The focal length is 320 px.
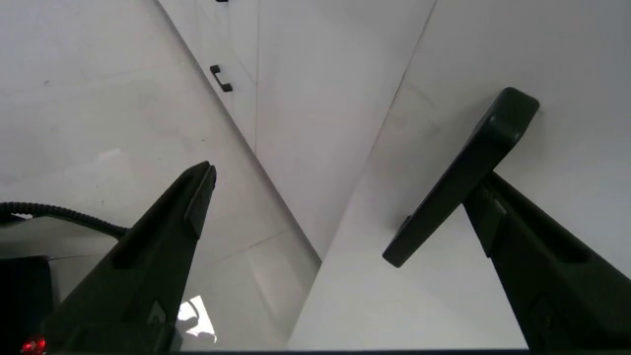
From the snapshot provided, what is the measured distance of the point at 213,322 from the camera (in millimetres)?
667

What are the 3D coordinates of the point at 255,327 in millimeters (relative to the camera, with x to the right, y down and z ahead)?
(-118, 313, 675)

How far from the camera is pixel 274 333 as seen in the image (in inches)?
26.48

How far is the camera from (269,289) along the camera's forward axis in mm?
724

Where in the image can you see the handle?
(463, 177)

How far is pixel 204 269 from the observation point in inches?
28.51

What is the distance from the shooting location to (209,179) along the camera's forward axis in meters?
0.11

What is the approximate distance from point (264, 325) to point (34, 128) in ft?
2.57

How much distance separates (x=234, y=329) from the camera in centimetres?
66.8

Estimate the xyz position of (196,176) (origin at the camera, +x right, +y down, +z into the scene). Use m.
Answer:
(-0.039, -0.001, 0.108)

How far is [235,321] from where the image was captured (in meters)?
0.68

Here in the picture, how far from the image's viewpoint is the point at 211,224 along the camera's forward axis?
0.78 meters
